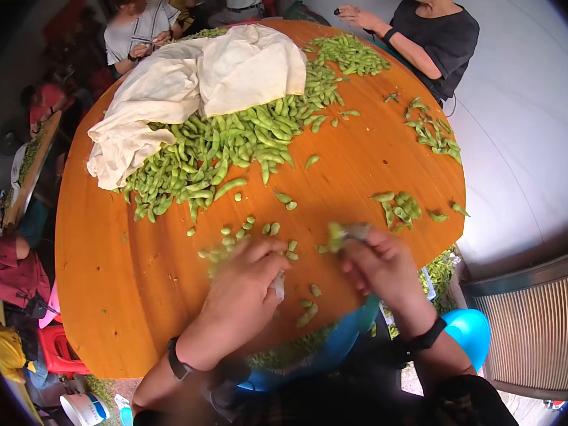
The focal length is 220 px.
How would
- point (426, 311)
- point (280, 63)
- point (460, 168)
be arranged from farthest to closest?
1. point (460, 168)
2. point (280, 63)
3. point (426, 311)

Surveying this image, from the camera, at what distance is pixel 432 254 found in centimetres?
29.4

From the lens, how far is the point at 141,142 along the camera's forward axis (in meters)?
0.308

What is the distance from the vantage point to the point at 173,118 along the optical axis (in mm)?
314

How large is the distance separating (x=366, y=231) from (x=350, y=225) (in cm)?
2.2

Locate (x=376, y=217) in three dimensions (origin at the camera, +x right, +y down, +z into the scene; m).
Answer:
(0.144, 0.007, 0.322)

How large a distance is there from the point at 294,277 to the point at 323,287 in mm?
43

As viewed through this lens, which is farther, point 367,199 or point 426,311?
point 367,199

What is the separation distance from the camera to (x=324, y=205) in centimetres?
33.7

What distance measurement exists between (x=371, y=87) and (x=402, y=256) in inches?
16.72

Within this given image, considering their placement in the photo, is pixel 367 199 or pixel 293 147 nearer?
pixel 367 199

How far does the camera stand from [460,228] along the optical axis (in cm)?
30.4

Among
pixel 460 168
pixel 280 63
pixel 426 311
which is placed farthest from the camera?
pixel 460 168

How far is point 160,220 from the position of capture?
346 millimetres

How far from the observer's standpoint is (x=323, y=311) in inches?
10.89

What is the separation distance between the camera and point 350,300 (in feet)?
0.924

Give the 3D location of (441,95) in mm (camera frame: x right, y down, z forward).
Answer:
(622, -473, 605)

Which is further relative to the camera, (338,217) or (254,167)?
(254,167)

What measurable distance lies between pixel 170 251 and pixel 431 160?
0.511 m

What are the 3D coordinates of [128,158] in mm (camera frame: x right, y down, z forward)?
(-292, -100, 324)

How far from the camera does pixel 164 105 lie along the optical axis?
0.958 feet

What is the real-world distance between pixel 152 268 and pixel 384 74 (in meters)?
0.696

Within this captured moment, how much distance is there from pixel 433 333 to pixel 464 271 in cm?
124.2
